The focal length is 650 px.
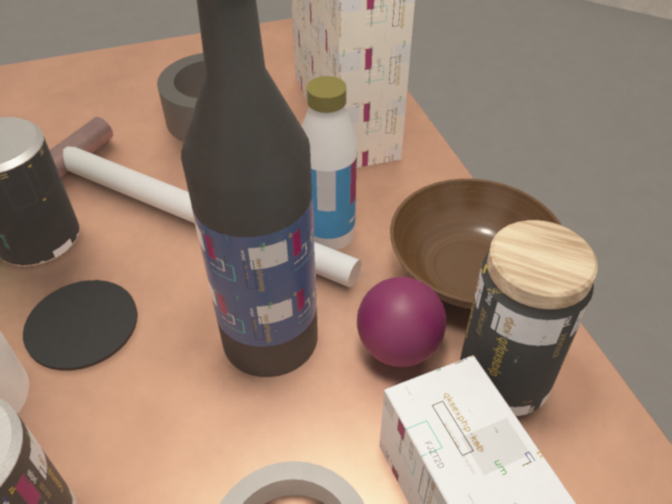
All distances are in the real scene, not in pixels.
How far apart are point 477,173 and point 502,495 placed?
4.938 feet

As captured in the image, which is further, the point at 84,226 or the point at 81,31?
the point at 81,31

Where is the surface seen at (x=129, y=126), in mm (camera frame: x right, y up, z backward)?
(-226, 138, -716)

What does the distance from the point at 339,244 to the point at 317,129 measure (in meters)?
0.121

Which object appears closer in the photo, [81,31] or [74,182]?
[74,182]

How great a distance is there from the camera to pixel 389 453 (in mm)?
434

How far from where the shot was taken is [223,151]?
351 mm

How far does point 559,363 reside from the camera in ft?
1.405

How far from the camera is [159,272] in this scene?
568 mm

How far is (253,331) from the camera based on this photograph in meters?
0.452

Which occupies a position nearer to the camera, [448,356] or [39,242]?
[448,356]

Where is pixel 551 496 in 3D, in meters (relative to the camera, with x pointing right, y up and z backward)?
(0.117, -0.133, -0.354)

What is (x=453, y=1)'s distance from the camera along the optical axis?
2494 millimetres

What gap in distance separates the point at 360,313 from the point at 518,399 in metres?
0.124

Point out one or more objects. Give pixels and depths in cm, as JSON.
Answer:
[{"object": "bowl", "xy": [457, 232], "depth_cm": 59.1}, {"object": "ball", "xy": [401, 322], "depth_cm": 45.5}]

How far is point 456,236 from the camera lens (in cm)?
59.0

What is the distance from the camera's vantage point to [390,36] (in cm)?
56.8

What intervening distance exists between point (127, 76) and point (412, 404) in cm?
57.9
